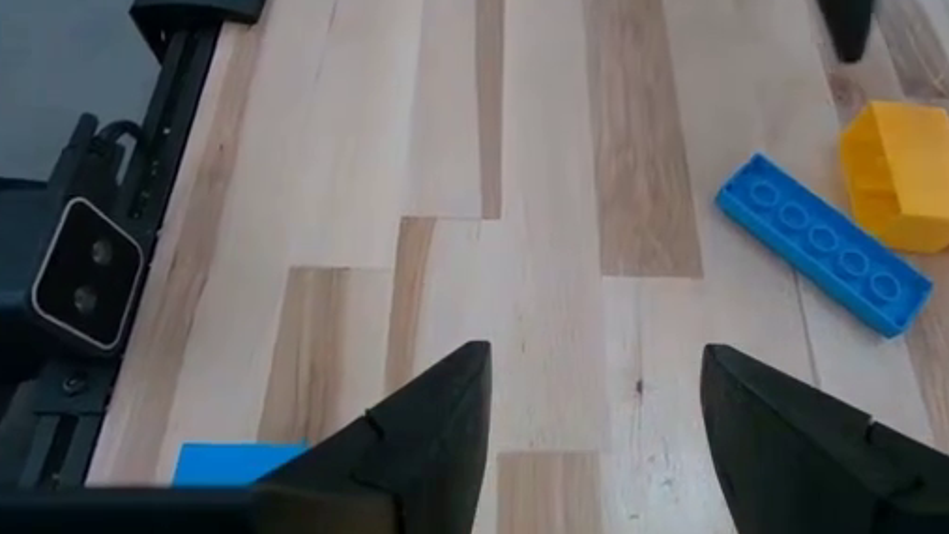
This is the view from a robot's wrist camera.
How long is the blue block located at (x=863, y=276) physically (cm)?
9.8 cm

camera to the yellow block located at (x=912, y=160) distance pls
Report lengths in cm.
27.2 cm

Based on this photo, what's the distance between the blue block located at (x=863, y=276) and the yellow block located at (x=912, y=160) (cm)?
5.9 cm

From the camera, how far is the blue block located at (x=863, y=276) (cm)?
26.5 cm

